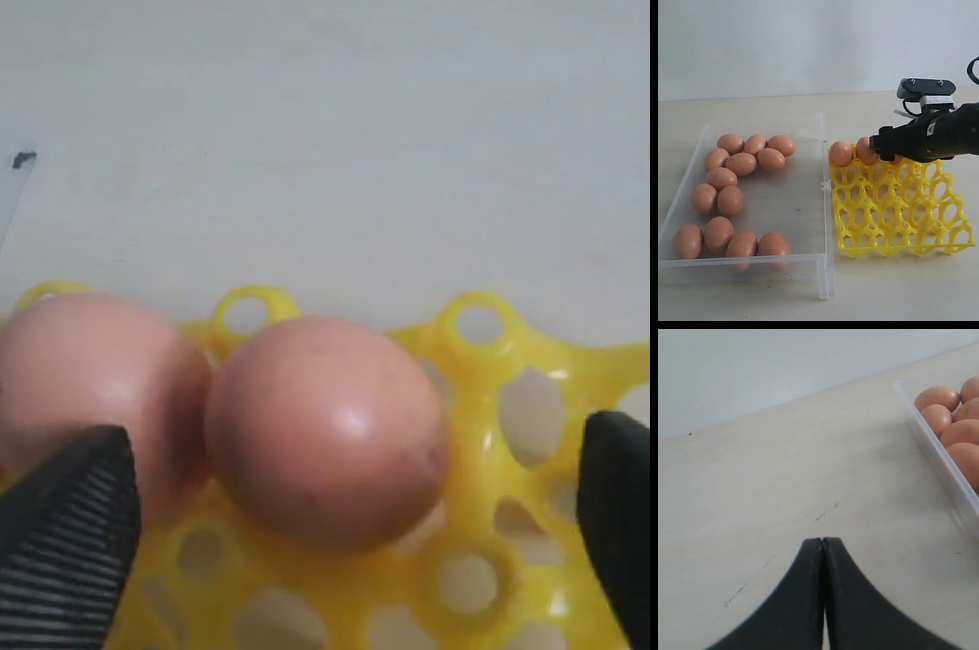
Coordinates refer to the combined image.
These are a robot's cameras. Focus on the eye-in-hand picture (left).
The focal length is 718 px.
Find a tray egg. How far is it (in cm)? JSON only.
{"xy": [320, 422], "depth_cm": 12.2}
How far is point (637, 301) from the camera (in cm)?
19.2
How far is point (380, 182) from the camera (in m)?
0.217
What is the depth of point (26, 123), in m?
0.246
